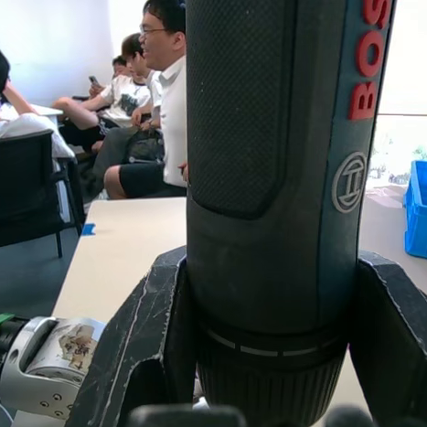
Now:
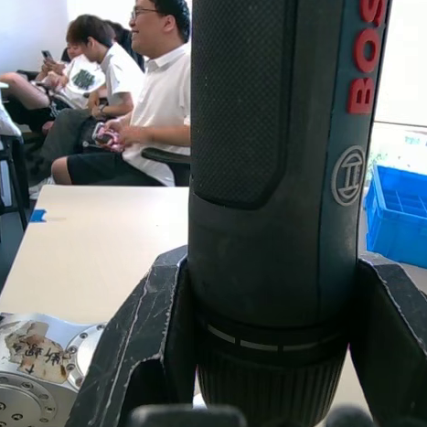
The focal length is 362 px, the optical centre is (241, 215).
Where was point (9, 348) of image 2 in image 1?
[62, 348]
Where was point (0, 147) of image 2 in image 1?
[57, 169]
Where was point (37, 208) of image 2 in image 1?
[87, 222]
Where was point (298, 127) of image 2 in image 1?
on the gripper
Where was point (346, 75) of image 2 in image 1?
on the gripper
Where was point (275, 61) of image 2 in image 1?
on the gripper
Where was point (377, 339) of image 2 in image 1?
on the gripper
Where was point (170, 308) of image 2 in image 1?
on the gripper
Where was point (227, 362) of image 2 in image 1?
on the gripper
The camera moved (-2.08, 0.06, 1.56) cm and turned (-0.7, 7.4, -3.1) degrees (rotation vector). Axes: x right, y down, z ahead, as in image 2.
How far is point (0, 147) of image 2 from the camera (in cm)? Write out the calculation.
In image 1: (57, 169)
Lens distortion: small
With the camera's turn undone = (57, 169) rotated by (0.7, -7.4, 3.1) degrees = (-4, 149)
Disparity in x = -4 - 0 = -4 px, too small to triangulate
Estimated depth ≈ 123.3 cm
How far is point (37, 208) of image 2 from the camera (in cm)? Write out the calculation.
In image 1: (87, 222)
Lens distortion: small
With the camera's turn undone = (87, 222) rotated by (0.7, -7.4, 3.1) degrees = (28, 208)
Disparity in x = 28 - 37 = -9 px, too small to triangulate
Estimated depth ≈ 58.1 cm
